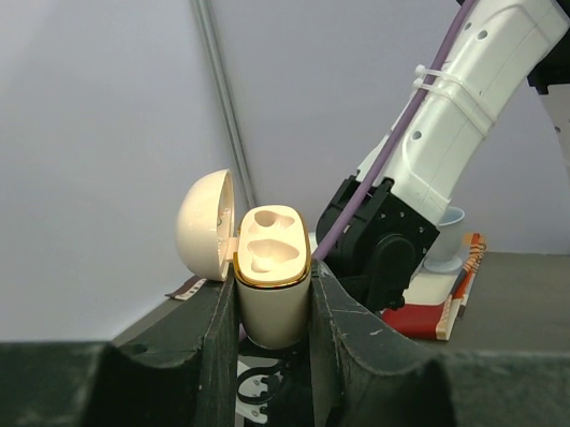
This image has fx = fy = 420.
The spot at pixel [468, 225] is at a depth of 33 inches.
Measured from the camera, the spot at pixel [288, 137] is 39 inches away.
The depth of the spot at pixel [559, 102] is 15 inches.
The distance between the camera and the spot at pixel [44, 38] comes out to 27 inches.
The camera depth at the spot at pixel [339, 181] is 38 inches.
